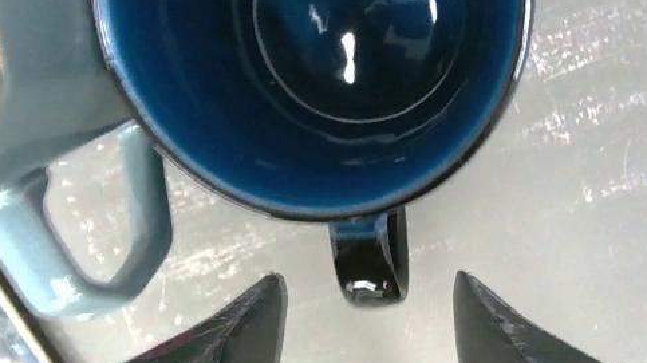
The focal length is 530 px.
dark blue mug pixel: (316, 36)
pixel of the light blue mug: (55, 77)
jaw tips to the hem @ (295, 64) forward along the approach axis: Not in view
